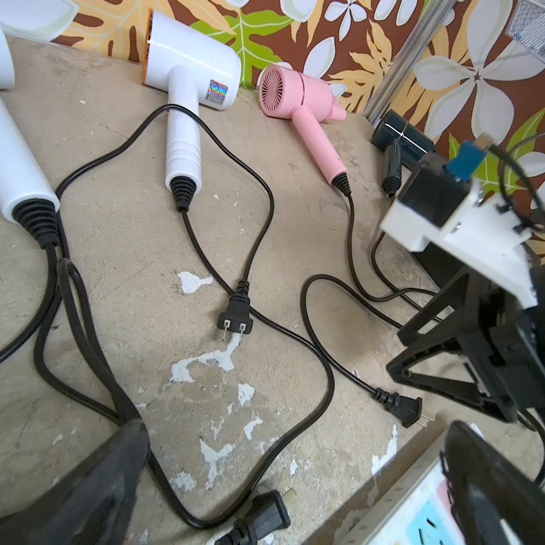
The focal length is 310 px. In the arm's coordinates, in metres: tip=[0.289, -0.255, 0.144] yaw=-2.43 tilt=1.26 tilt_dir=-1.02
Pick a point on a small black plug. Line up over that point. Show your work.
Small black plug: at (234, 320)
Spot straight below the gripper: (199, 504)
Gap right in the picture ≈ -0.001 m
Gap up in the picture ≈ 0.109 m
Picture right, in the arm's axes = (cos(yaw), sin(yaw)) = (cos(-2.43), sin(-2.43)) = (-0.757, -0.653)
Picture up, in the arm's axes = (-sin(yaw), cos(yaw)) = (0.653, -0.757)
Move = gap right × picture right + gap up × picture up = -0.001 × (-0.757, -0.653) + 0.109 × (0.653, -0.757) = (0.072, -0.082) m
New position = tip + move = (0.289, -0.255) + (0.072, -0.082) = (0.361, -0.337) m
Distance to move = √(0.072² + (-0.082)²) = 0.109 m
Lined up to begin with (within 0.02 m)? 0.109 ≥ 0.02, so no
